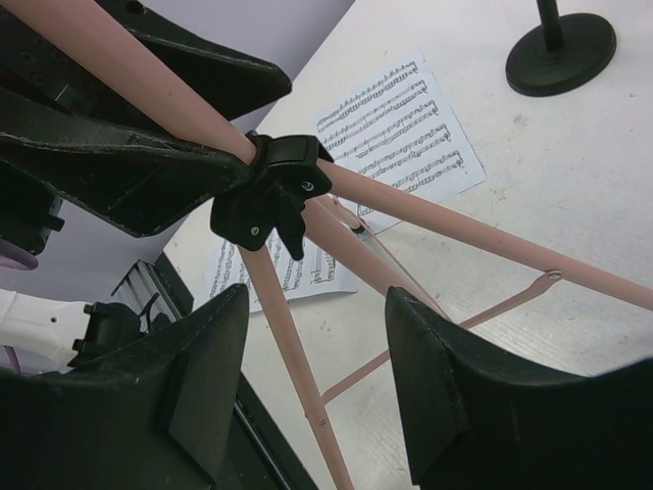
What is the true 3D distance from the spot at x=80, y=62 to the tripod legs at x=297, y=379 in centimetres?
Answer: 18.4 centimeters.
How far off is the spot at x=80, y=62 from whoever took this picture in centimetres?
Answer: 12.8 centimeters.
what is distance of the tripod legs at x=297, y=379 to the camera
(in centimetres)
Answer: 23.3 centimeters.
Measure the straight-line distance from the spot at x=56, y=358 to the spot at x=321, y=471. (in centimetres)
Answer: 33.7 centimeters.
